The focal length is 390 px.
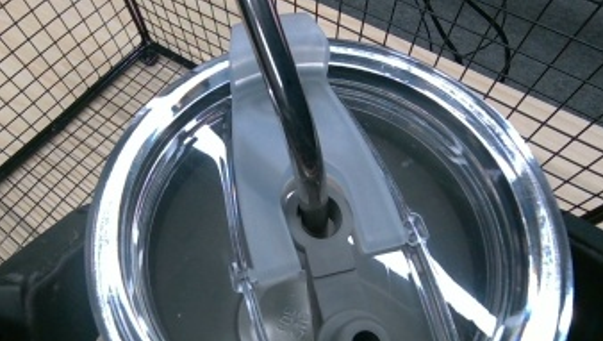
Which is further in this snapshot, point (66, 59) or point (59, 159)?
point (66, 59)

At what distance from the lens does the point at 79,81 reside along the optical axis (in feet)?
0.998

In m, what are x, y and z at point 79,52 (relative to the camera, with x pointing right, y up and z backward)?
(-0.188, 0.100, -0.318)

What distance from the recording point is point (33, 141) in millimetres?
271

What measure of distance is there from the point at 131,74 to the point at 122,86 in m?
0.014

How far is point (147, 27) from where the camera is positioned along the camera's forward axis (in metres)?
0.327

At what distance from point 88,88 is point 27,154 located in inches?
2.71

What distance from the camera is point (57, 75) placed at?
0.302m

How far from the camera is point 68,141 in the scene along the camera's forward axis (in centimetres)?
27.7

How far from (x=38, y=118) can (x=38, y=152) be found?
0.033 meters

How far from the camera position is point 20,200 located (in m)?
0.253

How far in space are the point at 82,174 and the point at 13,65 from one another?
0.133 metres

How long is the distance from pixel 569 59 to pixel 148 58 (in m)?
1.179

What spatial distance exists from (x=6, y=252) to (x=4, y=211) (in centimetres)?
3.1

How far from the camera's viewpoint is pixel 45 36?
32.6 centimetres

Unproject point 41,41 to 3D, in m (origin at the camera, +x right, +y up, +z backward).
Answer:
(-0.224, 0.111, -0.323)

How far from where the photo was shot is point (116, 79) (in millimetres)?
305

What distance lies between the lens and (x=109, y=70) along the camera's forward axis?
303mm

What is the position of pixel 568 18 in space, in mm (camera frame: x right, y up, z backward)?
(782, 445, -1201)
